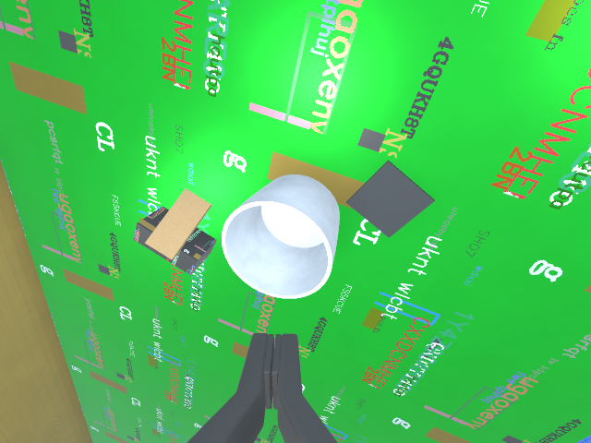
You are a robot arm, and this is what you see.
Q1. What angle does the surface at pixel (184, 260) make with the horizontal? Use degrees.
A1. 0 deg

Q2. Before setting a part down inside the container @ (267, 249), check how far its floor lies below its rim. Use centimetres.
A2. 8.6 cm

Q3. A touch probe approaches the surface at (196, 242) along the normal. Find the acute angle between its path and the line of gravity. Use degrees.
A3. 90 deg

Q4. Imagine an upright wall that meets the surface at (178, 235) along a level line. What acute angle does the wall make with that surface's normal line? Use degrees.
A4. 46 deg

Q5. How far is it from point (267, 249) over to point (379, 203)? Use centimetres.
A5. 14.8 cm

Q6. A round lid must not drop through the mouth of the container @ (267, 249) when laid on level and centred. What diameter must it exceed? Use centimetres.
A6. 11.0 cm

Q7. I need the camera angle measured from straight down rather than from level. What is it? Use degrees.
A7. 33 deg

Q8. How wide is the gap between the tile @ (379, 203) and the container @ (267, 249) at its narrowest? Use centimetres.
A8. 1.1 cm

